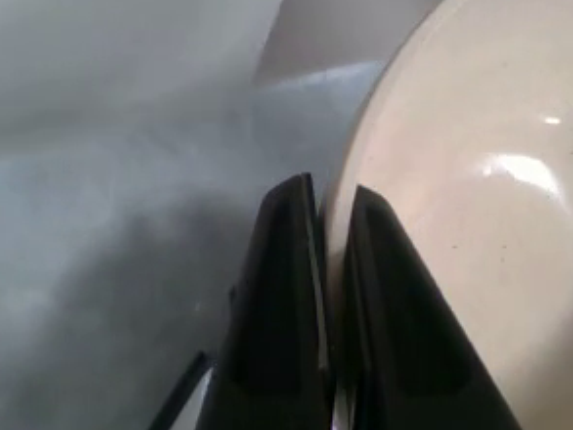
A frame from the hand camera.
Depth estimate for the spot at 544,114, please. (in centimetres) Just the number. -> 16.6
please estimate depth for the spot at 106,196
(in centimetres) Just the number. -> 71.4
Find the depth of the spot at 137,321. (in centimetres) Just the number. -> 70.8
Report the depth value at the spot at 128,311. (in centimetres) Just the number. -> 70.7
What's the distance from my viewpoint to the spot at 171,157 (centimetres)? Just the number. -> 73.3
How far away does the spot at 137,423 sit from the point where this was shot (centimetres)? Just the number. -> 70.1
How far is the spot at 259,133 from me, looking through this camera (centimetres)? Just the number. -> 75.6
